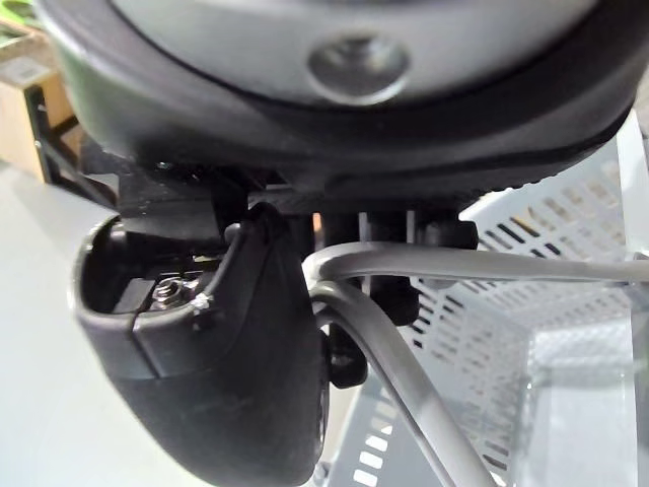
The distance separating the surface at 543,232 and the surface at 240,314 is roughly 333 millimetres.
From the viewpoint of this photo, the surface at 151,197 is 60 millimetres away.
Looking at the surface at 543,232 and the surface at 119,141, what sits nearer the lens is the surface at 119,141.
